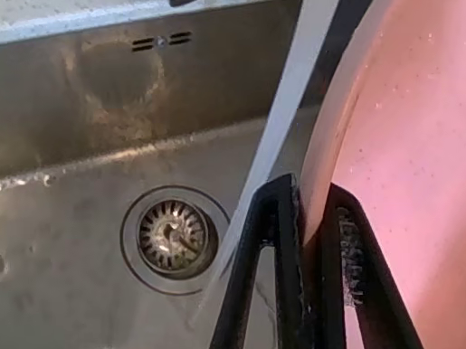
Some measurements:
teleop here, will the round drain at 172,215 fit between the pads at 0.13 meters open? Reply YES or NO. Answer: YES
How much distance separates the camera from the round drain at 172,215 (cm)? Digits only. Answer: 63.1
